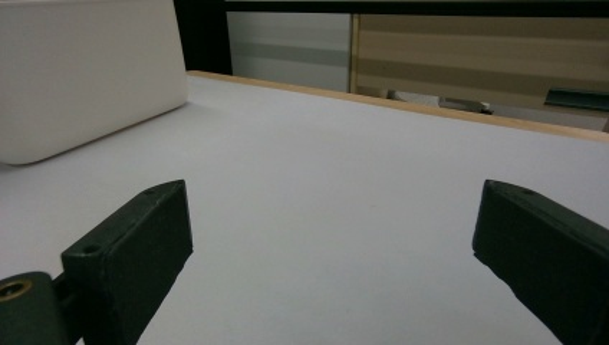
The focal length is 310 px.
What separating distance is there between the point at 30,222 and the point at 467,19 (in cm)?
142.1

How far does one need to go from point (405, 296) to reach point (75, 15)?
0.390m

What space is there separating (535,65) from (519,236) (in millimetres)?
1401

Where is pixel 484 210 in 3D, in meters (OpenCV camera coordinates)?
(0.052, 0.011, 0.089)

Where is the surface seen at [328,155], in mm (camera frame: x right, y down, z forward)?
(25, -17, 321)

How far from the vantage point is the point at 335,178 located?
28.3 cm

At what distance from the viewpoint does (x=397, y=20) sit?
4.371 feet

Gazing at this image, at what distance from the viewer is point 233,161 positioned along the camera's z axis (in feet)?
1.044

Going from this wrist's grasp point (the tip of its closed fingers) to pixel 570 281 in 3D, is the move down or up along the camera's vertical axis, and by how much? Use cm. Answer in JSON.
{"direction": "down", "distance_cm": 1.7}

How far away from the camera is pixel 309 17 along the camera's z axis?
4.882ft

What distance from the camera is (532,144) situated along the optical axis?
1.079 ft

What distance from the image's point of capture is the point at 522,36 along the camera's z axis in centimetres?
112.9

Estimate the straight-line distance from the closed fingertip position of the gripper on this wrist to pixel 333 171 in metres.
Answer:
0.184

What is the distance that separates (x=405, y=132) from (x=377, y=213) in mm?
158

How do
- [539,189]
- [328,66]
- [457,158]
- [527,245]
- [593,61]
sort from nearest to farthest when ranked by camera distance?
[527,245] → [539,189] → [457,158] → [593,61] → [328,66]

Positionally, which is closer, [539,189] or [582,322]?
[582,322]

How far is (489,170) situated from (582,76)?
1193 mm

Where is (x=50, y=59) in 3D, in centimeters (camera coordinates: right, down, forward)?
(-24.8, -11.0, 30.4)

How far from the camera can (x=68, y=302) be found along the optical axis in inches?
2.19

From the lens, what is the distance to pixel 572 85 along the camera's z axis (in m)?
1.121

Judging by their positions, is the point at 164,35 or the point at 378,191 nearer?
the point at 378,191

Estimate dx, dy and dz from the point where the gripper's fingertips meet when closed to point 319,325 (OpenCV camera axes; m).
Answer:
(-0.001, 0.074, 0.050)

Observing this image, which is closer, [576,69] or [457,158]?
[457,158]

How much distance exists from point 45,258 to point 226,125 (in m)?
0.237

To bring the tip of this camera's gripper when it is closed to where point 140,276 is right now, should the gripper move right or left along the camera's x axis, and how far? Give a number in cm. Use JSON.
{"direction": "left", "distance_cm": 4.4}

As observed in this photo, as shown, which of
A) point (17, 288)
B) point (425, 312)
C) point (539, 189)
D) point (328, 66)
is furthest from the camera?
point (328, 66)

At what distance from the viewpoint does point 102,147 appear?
357 millimetres
